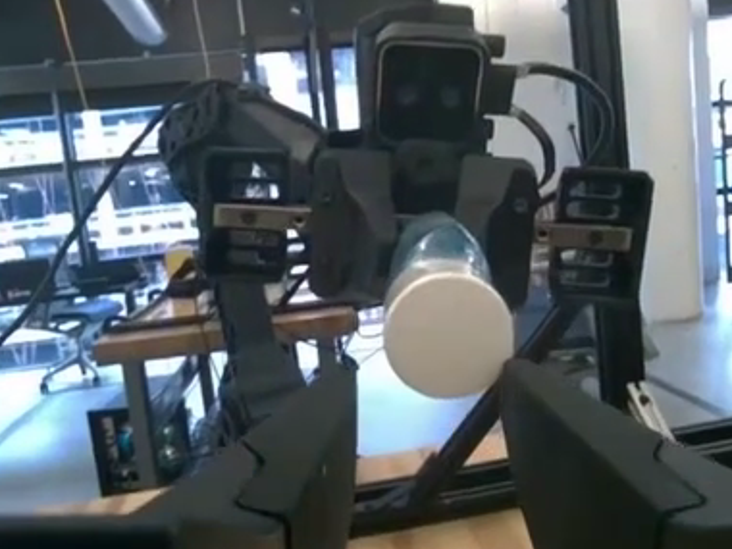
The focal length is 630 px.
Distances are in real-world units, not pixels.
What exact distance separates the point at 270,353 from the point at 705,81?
15.374 ft

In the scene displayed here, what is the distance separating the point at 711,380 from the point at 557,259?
11.057ft

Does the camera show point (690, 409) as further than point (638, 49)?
No

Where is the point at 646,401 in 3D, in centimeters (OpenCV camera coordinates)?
(28.0, 12.7, 61.3)

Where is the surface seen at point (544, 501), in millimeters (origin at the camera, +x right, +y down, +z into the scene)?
(25, 32, 86)

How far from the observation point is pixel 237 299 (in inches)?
22.79

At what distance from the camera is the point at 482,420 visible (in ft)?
2.003

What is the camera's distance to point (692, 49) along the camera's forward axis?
13.702ft

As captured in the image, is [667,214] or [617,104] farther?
[667,214]

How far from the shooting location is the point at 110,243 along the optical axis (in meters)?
4.234

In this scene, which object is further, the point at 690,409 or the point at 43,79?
the point at 43,79

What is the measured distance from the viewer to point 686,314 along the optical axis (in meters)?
4.282

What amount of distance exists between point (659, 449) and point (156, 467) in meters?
2.116

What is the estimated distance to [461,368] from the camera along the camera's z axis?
0.112 m

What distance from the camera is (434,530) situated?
0.595 m

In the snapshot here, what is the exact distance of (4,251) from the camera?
4284mm

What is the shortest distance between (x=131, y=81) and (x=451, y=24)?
4.495 meters

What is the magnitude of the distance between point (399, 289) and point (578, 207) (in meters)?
0.172

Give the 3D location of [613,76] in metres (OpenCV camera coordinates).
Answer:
(0.237, -0.190, 0.590)

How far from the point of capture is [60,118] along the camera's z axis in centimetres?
425.5

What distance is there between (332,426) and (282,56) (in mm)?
4421

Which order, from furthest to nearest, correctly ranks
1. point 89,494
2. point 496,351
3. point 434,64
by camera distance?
point 89,494
point 434,64
point 496,351

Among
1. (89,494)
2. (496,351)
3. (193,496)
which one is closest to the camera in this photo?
(193,496)
